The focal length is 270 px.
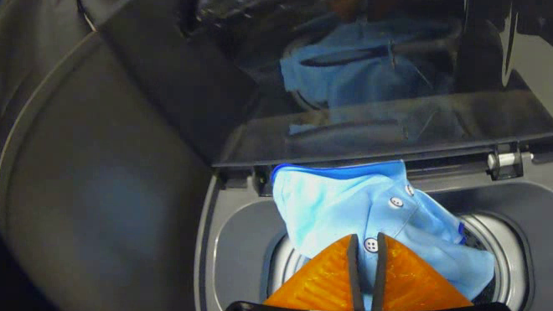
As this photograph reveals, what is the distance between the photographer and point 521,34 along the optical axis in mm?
105

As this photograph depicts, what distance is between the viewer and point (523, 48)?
0.372 ft

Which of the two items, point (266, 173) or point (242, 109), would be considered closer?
point (242, 109)

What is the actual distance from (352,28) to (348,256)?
0.489 ft

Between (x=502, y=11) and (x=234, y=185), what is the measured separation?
12.59 inches

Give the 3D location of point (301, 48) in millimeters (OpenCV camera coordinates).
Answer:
(13, -83, 175)

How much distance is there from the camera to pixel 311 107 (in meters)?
0.226

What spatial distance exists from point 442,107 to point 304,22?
13.4cm

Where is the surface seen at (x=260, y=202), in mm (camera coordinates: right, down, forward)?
(-19, 58, 297)

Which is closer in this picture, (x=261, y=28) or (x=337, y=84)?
(x=261, y=28)

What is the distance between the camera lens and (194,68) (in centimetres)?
21.8

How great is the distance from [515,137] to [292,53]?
22.2 centimetres

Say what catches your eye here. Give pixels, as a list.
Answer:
- light blue buttoned shirt (368, 207)

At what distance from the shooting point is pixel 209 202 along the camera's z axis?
314 mm

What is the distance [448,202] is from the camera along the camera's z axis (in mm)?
229

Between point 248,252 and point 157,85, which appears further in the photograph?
point 248,252

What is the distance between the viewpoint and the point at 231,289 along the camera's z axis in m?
0.267

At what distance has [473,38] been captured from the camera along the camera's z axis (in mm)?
124
